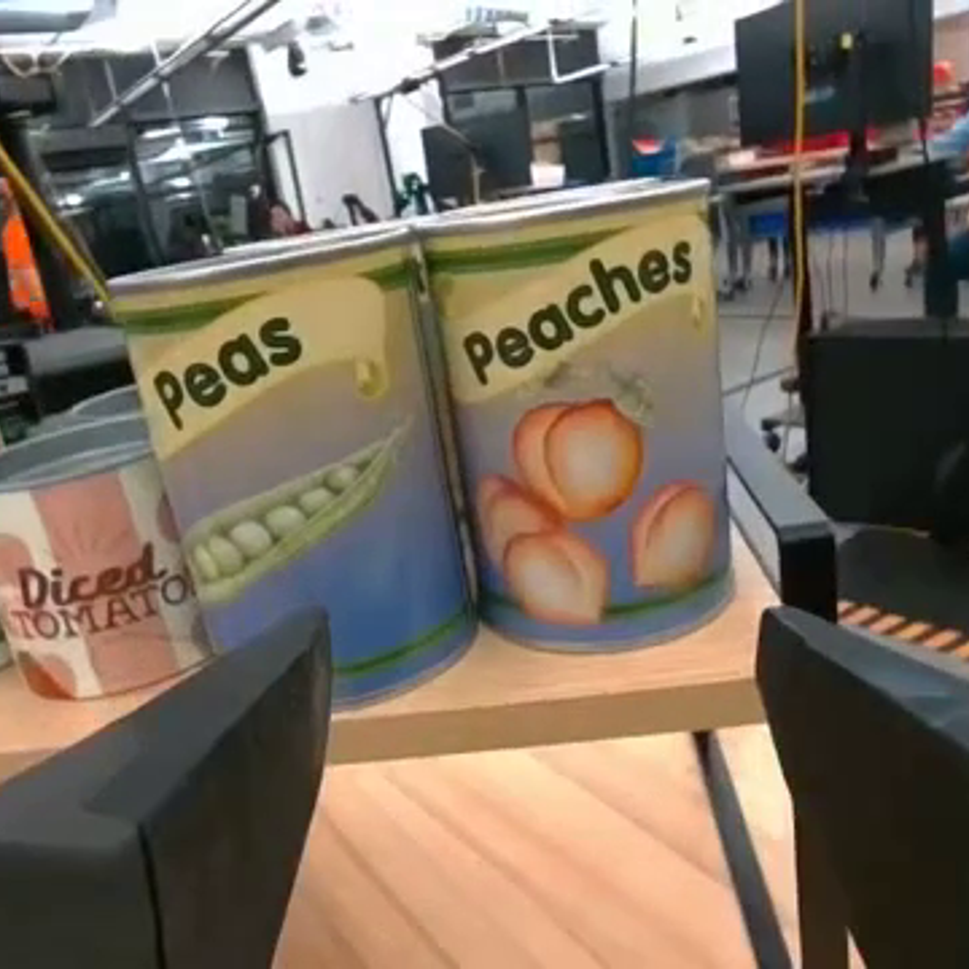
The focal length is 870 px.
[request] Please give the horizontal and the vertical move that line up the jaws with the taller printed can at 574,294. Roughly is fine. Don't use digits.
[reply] Right ten millimetres / up thirty-one millimetres.
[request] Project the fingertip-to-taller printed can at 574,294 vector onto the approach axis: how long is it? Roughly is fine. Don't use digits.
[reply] Eighty-three millimetres.
